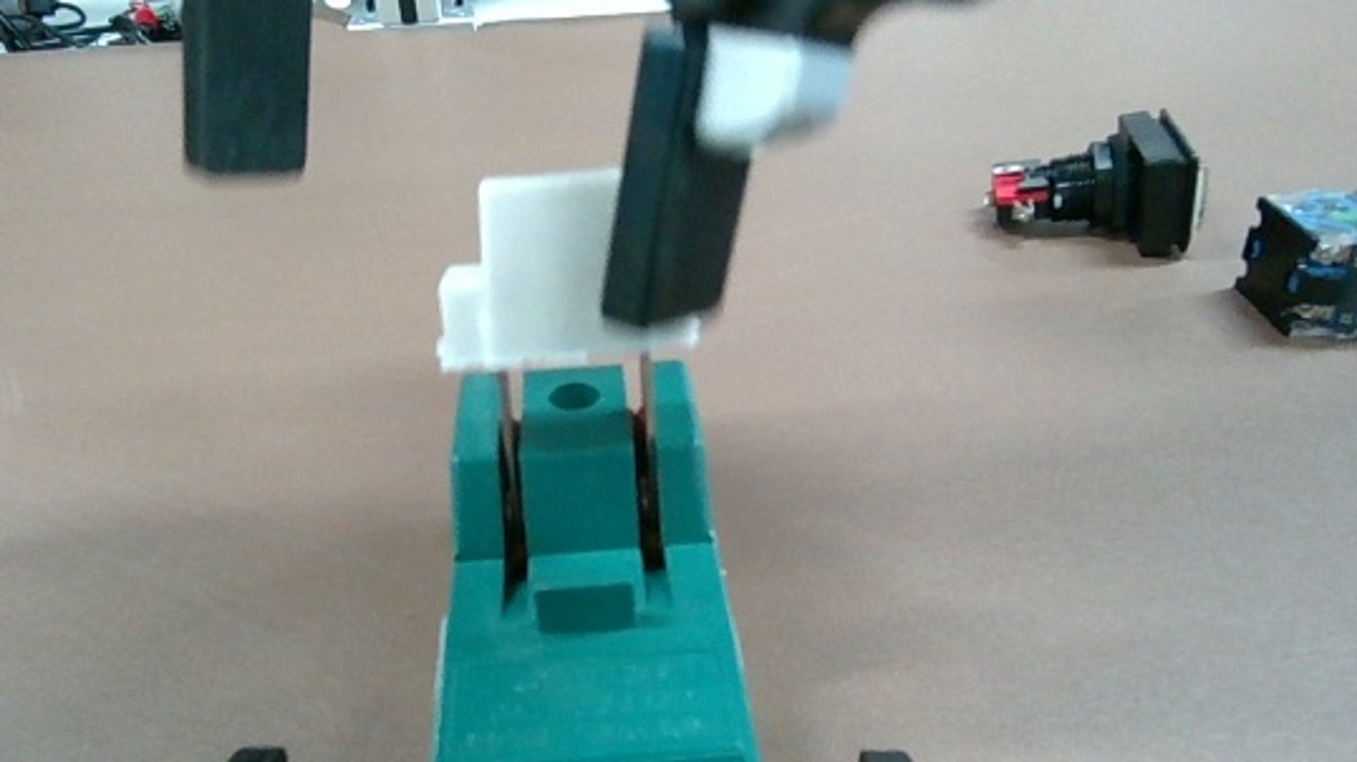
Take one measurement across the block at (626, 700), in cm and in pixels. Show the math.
Actual size ≈ 4.2 cm
Edge pixels: (436, 713), (746, 692)
Size in pixels = √((746 − 436)² + (713 − 692)²) = 311 px
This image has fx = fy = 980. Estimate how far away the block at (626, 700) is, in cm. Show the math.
Depth = focal length × actual size / size in pixels = 980 × 4.2 / 311 = 13.2 cm
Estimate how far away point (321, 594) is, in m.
0.200
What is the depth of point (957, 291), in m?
0.301
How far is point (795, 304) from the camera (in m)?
0.299
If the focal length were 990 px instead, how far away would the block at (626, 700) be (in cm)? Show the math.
Depth = focal length × actual size / size in pixels = 990 × 4.2 / 311 = 13.4 cm
